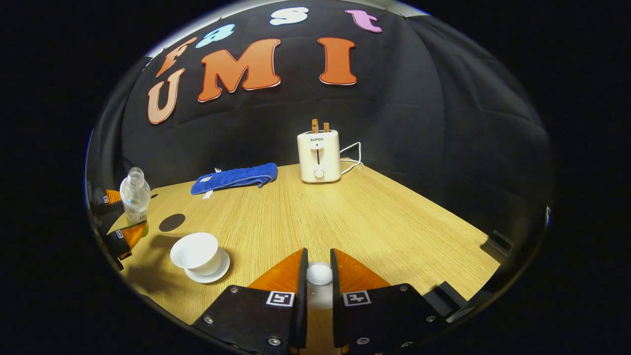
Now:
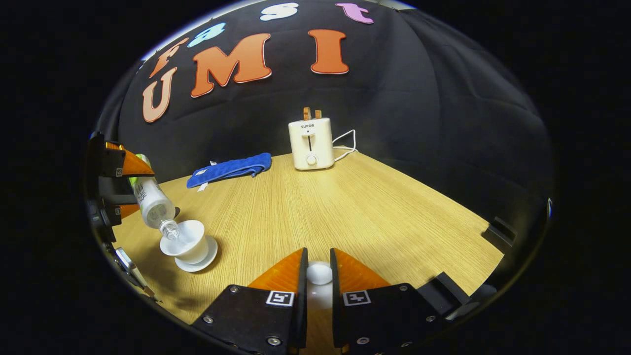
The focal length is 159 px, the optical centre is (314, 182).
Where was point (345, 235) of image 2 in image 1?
[354, 249]
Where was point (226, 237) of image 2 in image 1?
[236, 249]
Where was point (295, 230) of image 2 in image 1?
[306, 244]
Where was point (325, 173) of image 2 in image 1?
[332, 187]
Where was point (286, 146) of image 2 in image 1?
[292, 157]
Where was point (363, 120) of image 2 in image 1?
[369, 133]
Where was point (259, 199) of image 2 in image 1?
[268, 211]
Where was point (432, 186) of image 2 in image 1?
[433, 198]
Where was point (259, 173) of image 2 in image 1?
[266, 184]
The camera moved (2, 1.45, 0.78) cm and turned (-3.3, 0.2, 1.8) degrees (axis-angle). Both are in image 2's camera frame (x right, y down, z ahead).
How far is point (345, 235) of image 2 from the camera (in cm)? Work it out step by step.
Same point in image 1: (354, 249)
Lens distortion: too large to triangulate
Depth by eye ≈ 21.5 cm
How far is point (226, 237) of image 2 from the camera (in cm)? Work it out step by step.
Same point in image 1: (236, 249)
Lens distortion: too large to triangulate
Depth by eye ≈ 22.6 cm
